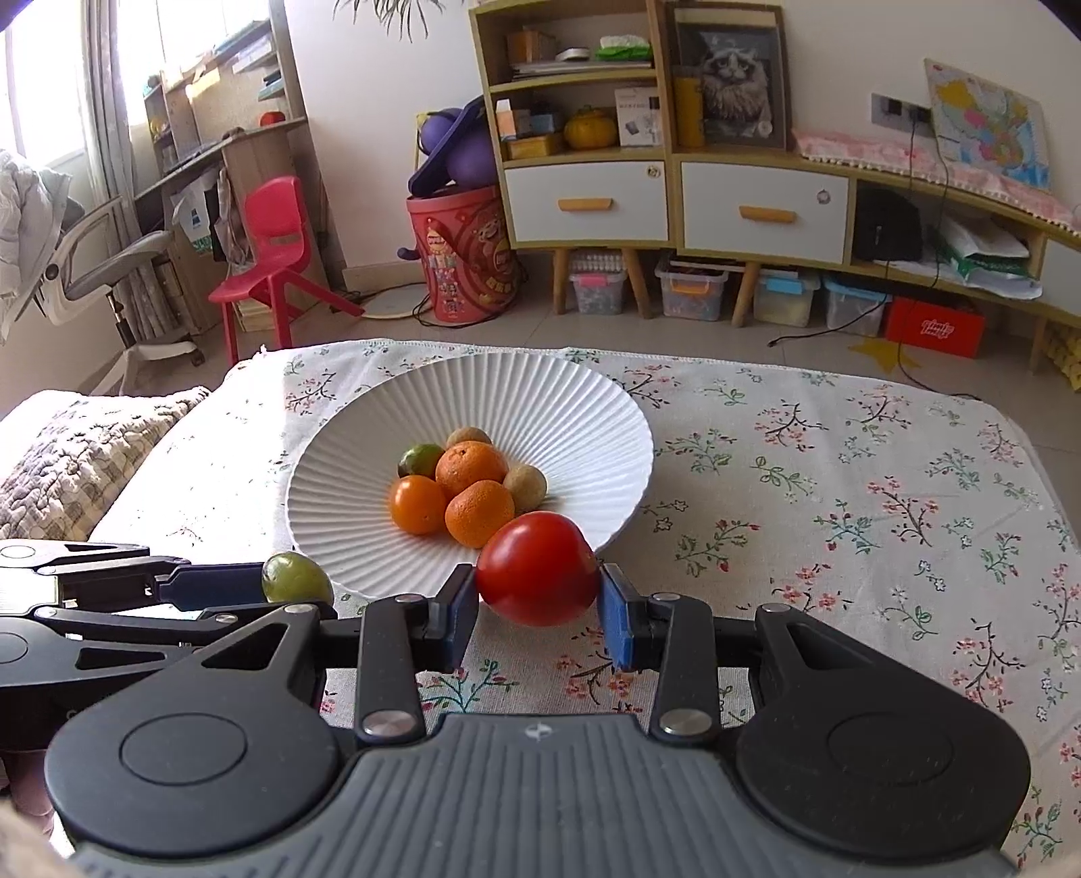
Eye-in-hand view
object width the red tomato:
31 millimetres
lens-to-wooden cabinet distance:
922 millimetres
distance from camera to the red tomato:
126 millimetres
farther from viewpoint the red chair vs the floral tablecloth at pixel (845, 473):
the red chair
